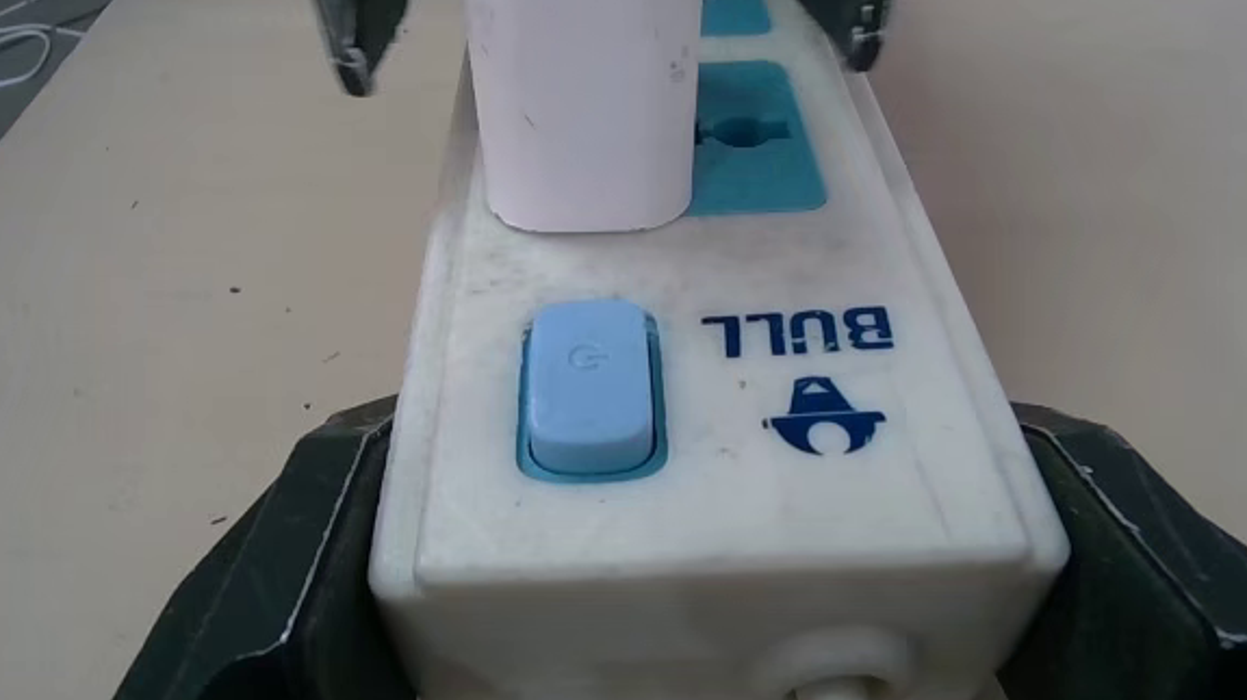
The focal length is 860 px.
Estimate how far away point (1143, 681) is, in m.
0.06
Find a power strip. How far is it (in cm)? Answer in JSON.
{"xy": [814, 506], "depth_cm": 6.8}
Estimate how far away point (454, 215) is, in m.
0.09
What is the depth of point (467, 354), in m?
0.08
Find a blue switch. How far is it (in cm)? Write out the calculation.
Position in the image: (588, 397)
Edge pixels: (525, 387), (653, 387)
Size in pixels = 653 − 525 = 128 px
Real size ≈ 1.1 cm
Depth = focal length × real size ÷ size in pixels = 860 × 1.1 ÷ 128 = 7.4 cm
